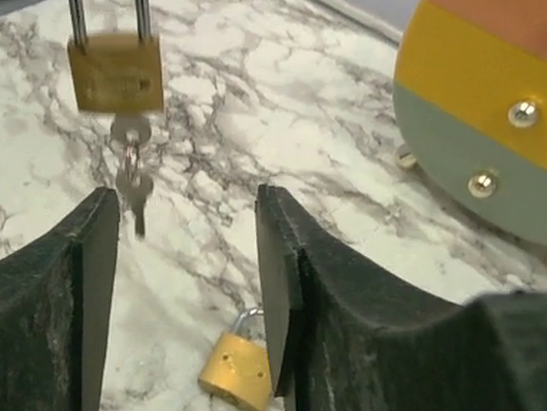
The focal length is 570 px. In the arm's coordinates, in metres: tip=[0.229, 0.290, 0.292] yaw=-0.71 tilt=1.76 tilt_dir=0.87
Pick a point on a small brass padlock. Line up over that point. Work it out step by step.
Small brass padlock: pixel (115, 68)
Where the gripper would land: below the picture
Gap right in the picture ≈ -0.025 m
Gap up in the picture ≈ 0.054 m
Picture right, in the arm's axes = (cos(yaw), sin(yaw)) = (cos(-0.71), sin(-0.71)) = (0.758, -0.652)
Picture up, in the arm's axes = (-sin(yaw), cos(yaw)) = (0.652, 0.758)
Move = gap right × picture right + gap up × picture up = -0.025 × (0.758, -0.652) + 0.054 × (0.652, 0.758) = (0.016, 0.057) m
Goal = tip + move = (0.229, 0.290) + (0.016, 0.057) = (0.245, 0.347) m
Distance to move = √(0.016² + 0.057²) = 0.059 m
Lined up to begin with (within 0.02 m)? 0.059 ≥ 0.02, so no
